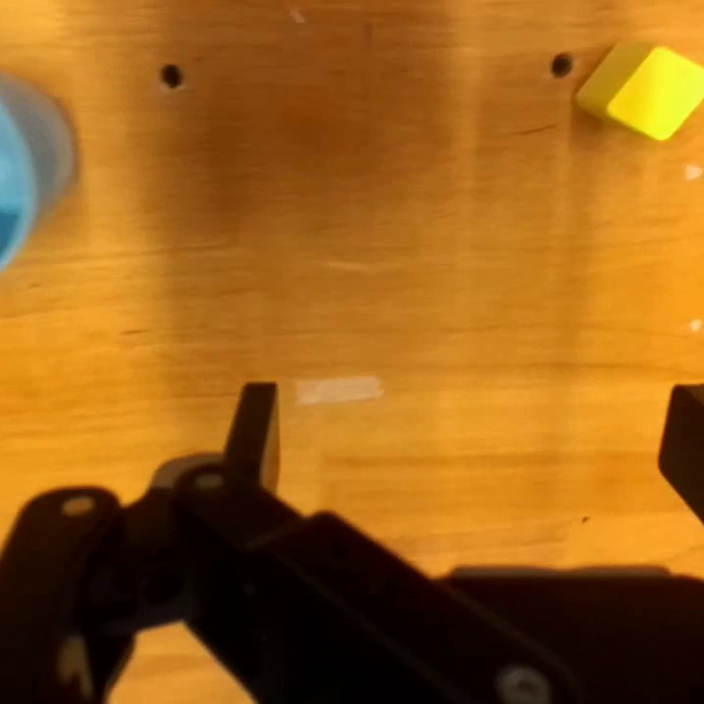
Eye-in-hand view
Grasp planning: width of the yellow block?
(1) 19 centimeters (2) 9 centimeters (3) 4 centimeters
3
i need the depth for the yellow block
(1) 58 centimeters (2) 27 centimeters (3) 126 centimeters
2
